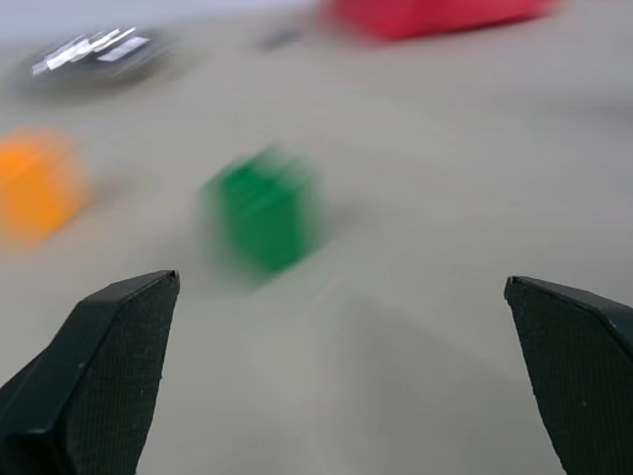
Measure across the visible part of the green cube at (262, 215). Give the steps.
Actual size ≈ 5.0 cm
Endpoints: (239, 162), (286, 268)
Apparent size = √((286 - 239)² + (268 - 162)²) = 116 px
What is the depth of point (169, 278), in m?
0.100
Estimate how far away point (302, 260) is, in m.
0.194
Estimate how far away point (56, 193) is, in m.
0.239
